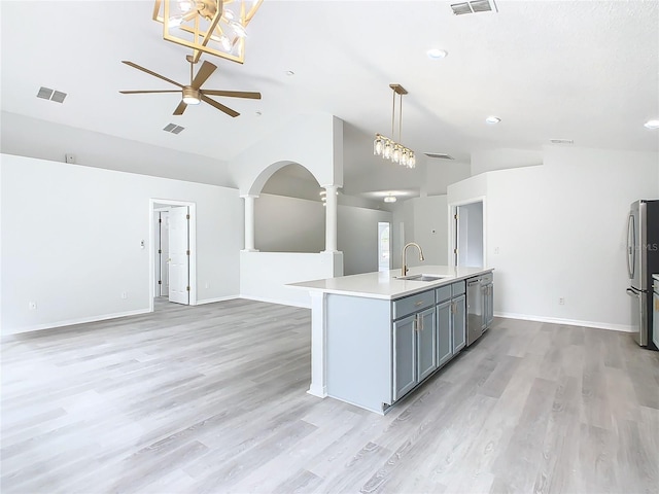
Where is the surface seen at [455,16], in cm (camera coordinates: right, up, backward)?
(91, 167, -262)

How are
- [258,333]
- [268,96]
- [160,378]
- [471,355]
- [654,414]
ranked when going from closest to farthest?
[654,414] < [160,378] < [471,355] < [258,333] < [268,96]

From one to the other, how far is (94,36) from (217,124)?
2.65 metres

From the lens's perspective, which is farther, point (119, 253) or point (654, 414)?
point (119, 253)

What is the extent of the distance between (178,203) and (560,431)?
663 centimetres

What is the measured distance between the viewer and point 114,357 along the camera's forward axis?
3.93m

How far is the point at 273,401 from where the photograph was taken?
2.83 m

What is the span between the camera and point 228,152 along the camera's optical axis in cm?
796

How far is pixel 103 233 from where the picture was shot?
5.82m

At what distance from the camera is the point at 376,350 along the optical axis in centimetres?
266

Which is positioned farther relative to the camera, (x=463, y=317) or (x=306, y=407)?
(x=463, y=317)

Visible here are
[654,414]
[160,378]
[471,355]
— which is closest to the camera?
[654,414]

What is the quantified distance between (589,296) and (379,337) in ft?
14.1

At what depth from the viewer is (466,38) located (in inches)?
112

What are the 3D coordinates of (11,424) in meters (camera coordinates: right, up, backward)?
(-2.18, -1.22, -2.48)

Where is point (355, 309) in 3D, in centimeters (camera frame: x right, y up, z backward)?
(20, -48, -279)

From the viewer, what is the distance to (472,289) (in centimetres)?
413

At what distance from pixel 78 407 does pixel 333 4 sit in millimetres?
3780

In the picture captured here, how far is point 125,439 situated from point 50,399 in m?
1.09

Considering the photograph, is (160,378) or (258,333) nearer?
(160,378)

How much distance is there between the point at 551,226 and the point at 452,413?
13.4 feet

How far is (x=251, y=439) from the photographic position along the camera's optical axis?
229cm

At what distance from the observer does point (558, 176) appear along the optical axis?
5.43 meters
